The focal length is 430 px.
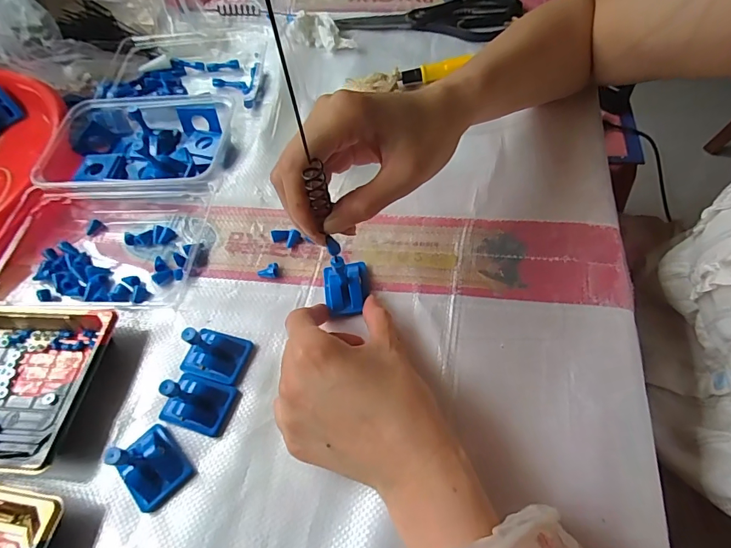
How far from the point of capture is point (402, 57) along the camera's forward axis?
19.80 inches

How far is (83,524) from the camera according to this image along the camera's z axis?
280 millimetres

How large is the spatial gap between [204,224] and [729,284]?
1.347 ft

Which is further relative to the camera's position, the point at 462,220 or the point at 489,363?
the point at 462,220

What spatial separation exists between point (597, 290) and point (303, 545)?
0.852 feet

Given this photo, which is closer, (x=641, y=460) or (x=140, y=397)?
(x=641, y=460)

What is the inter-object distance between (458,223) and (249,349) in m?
0.193

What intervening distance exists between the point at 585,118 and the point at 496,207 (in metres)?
0.149

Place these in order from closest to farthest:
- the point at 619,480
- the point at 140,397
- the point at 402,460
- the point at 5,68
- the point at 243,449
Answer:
the point at 402,460 → the point at 619,480 → the point at 243,449 → the point at 140,397 → the point at 5,68

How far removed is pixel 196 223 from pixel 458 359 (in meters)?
0.260

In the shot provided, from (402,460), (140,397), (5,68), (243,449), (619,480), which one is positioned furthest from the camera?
(5,68)

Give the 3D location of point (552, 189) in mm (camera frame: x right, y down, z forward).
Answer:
(164, -74, 362)

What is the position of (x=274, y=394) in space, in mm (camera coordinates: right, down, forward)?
(-62, 83, 301)

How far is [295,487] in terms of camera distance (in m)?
0.270

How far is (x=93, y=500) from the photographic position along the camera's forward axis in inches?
11.33

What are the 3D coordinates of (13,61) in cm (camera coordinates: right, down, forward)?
(-37.1, -22.7, 48.6)

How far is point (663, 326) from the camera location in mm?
385

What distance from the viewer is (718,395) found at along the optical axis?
32.3 centimetres

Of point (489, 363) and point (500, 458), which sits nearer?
point (500, 458)

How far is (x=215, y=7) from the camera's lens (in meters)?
0.584

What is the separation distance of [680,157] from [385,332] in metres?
1.540

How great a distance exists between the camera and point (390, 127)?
0.240 m

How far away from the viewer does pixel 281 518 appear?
0.262 metres
